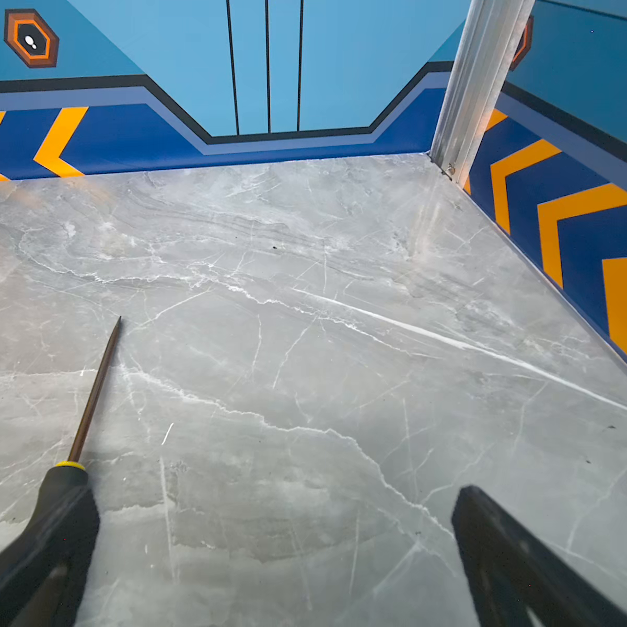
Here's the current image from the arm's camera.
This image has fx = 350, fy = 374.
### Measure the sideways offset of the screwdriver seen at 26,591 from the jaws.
49 mm left.

